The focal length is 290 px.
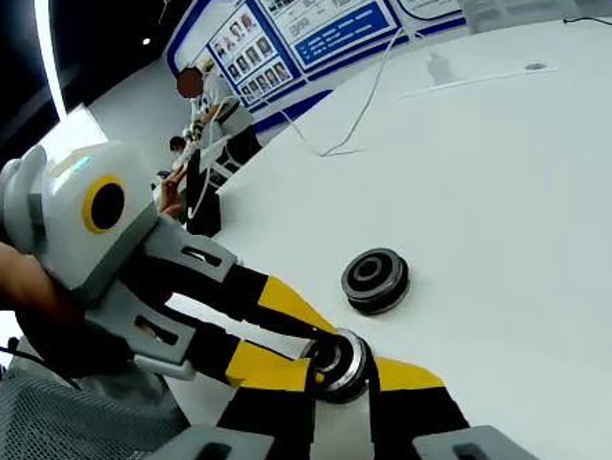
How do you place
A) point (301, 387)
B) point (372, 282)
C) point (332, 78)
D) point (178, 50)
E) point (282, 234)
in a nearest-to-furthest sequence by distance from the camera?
point (301, 387)
point (372, 282)
point (282, 234)
point (332, 78)
point (178, 50)

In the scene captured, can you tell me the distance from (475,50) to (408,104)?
0.344 m

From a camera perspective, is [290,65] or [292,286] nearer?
[292,286]

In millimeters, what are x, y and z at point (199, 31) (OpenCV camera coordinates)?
(-1450, -2497, 2925)

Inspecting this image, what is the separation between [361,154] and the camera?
0.381m

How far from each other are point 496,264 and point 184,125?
4.799 metres

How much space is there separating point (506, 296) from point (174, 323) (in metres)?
0.174

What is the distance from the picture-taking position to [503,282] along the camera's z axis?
0.135 metres

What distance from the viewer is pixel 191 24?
9.492 ft

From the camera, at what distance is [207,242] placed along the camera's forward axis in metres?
0.170

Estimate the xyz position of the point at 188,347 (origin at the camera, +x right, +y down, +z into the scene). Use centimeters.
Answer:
(-5.8, 5.6, 12.5)

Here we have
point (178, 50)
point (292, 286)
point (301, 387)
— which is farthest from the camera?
point (178, 50)

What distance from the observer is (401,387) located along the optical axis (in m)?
0.084

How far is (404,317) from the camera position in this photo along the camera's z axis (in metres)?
0.161

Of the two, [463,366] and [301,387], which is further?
[463,366]

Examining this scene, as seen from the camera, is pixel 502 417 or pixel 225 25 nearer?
pixel 502 417

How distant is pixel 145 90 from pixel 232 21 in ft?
6.950

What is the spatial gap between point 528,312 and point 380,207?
16.8cm

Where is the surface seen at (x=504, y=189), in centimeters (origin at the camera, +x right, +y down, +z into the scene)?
(15.0, -3.0, 18.3)

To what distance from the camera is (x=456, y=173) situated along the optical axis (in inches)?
9.18

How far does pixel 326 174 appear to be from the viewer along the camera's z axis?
392 mm

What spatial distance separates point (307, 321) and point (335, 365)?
1.09 inches

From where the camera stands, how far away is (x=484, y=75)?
14.81 inches
